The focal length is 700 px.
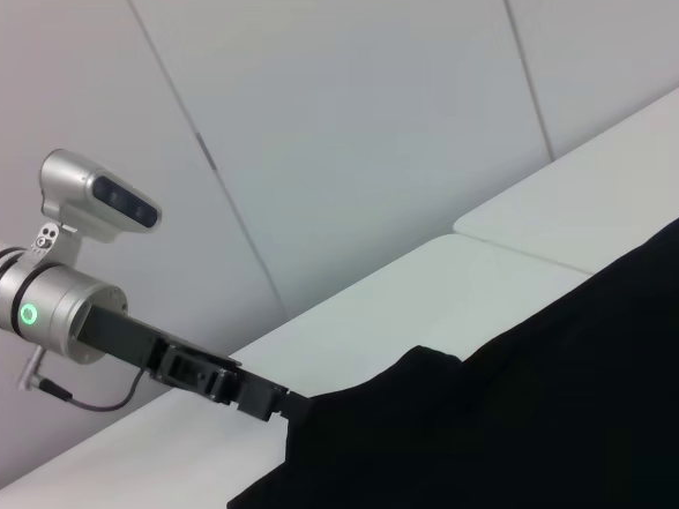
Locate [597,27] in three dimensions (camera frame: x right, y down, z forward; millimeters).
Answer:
(309, -272, 848)

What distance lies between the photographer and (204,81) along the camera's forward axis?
0.718 meters

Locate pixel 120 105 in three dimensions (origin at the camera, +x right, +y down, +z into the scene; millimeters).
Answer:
(-217, -148, 701)

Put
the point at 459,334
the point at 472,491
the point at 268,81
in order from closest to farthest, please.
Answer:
the point at 472,491, the point at 459,334, the point at 268,81

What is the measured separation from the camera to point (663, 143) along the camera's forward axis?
30.88 inches

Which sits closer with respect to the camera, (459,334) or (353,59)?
(459,334)

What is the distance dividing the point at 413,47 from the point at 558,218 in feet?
0.803

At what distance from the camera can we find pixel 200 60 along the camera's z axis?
710 millimetres

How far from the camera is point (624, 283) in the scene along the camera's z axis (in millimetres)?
567

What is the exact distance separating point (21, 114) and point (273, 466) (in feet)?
1.346

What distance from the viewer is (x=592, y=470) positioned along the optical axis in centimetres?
41.1

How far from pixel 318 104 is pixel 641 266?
0.370 meters

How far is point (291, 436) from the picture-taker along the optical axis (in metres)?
0.561

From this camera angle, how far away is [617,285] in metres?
0.568

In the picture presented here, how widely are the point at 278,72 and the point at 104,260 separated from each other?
0.884 ft

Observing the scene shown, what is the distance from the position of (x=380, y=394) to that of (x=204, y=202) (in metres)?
0.312

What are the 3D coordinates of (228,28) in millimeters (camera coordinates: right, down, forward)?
(-112, -227, 709)

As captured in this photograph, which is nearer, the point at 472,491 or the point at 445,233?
the point at 472,491

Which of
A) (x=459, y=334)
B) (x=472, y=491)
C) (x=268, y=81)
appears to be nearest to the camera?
(x=472, y=491)

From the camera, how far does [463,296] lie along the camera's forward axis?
0.668 meters

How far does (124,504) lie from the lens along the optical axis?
1.921 feet

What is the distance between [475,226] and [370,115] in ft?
0.568

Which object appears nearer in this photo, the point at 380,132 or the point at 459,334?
the point at 459,334
